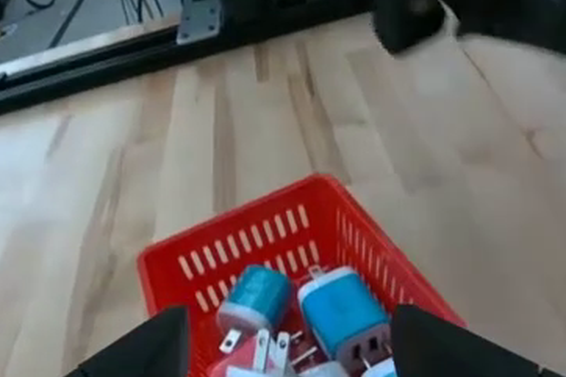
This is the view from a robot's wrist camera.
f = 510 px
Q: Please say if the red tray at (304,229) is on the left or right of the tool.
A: Confirmed: right.
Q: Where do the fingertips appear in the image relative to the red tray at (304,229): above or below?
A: In the image, the fingertips are below the red tray at (304,229).
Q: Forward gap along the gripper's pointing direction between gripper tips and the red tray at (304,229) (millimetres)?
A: Looks like 174 mm.
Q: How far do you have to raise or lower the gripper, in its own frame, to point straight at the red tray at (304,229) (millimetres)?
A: Move the gripper 40 mm down.
